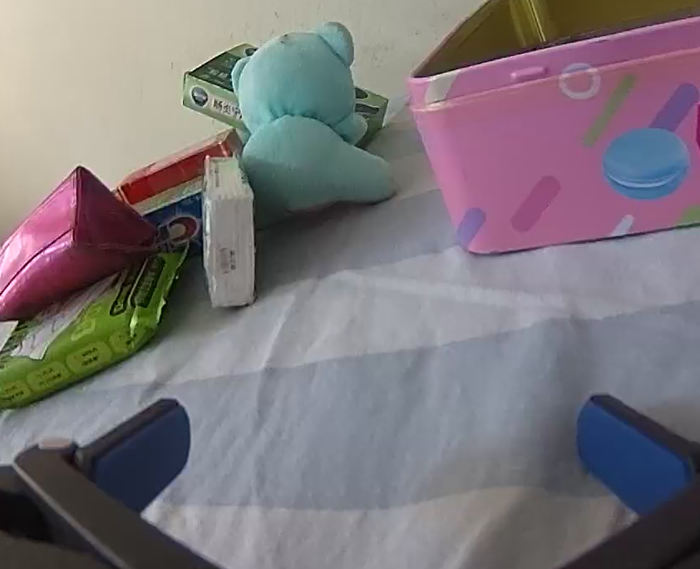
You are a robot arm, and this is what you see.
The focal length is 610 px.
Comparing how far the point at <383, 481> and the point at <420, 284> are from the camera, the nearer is the point at <383, 481>.
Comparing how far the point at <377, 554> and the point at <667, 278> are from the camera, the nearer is the point at <377, 554>.
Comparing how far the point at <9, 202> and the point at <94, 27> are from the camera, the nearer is the point at <94, 27>.
